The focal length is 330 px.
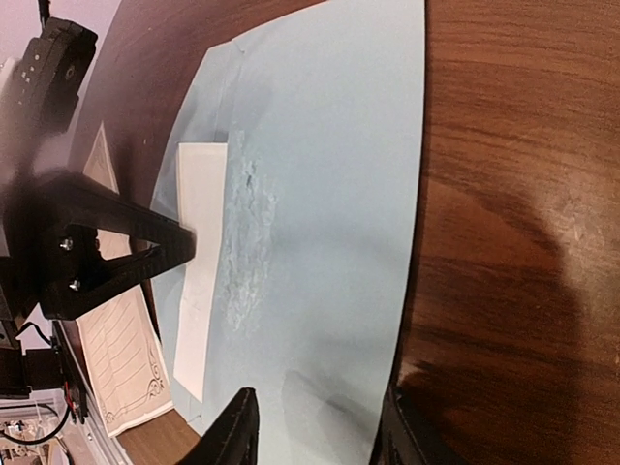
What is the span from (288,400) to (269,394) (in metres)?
0.010

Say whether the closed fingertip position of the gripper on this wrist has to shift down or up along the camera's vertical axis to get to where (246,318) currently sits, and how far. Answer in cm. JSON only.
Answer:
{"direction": "up", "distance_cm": 1.8}

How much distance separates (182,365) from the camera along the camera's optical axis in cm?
16.3

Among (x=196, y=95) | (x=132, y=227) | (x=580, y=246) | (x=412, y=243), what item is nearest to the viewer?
(x=580, y=246)

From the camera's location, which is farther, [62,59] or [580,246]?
[62,59]

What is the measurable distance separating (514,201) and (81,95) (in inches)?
25.23

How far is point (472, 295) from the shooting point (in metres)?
0.083

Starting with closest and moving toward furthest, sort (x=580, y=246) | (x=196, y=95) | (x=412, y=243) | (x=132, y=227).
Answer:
(x=580, y=246), (x=412, y=243), (x=132, y=227), (x=196, y=95)

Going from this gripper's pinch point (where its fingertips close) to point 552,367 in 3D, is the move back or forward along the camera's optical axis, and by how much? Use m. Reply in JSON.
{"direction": "back", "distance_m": 0.025}

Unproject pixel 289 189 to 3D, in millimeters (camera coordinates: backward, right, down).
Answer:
(-124, -10, -16)

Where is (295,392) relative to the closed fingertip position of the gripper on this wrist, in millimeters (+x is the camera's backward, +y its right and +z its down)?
(-22, -9, 7)

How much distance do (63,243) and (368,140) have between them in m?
0.139

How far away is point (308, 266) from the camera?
0.116 metres

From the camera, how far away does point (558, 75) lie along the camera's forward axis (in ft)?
0.229

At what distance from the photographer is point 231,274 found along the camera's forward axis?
0.461ft

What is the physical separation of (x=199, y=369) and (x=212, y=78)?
0.159 metres

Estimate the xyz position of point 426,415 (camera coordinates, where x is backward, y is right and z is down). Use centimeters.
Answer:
(-8.6, 3.4, 5.7)

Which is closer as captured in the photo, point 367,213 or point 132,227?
point 367,213

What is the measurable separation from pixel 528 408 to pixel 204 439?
8.5 cm

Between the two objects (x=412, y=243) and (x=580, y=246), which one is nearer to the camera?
(x=580, y=246)

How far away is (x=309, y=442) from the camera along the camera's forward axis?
10.8 centimetres

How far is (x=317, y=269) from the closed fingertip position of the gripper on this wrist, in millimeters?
46

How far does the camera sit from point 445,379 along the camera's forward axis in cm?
8.5

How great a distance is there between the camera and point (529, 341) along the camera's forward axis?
72 mm

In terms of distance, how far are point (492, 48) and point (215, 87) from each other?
0.140 m

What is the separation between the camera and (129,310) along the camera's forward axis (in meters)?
0.212

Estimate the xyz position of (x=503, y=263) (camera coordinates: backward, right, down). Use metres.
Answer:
(-0.079, 0.051, 0.009)
